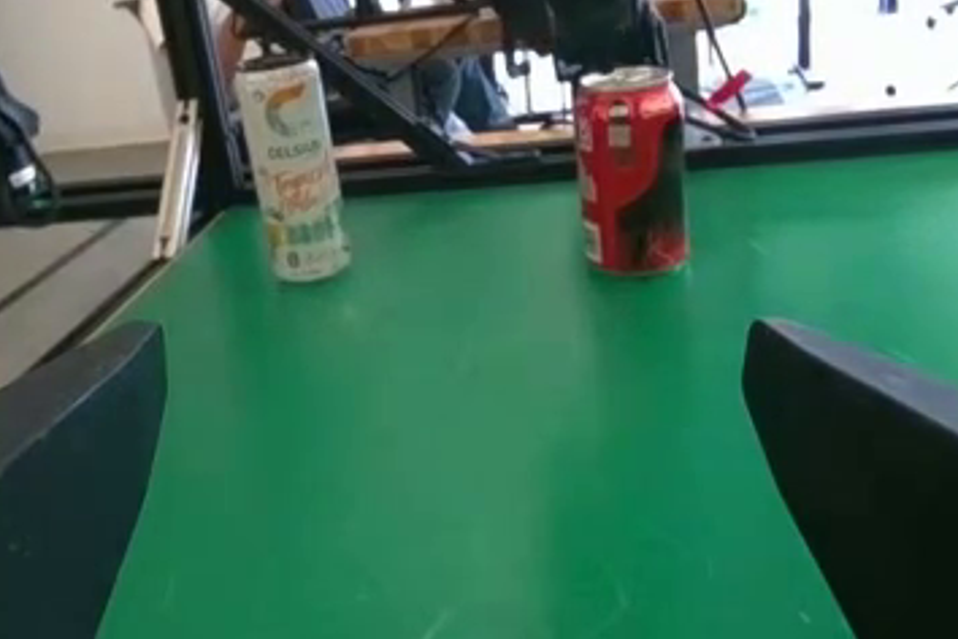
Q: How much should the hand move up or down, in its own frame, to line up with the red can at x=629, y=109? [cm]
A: down by 6.4 cm
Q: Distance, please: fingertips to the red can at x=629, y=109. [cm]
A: 43.9 cm
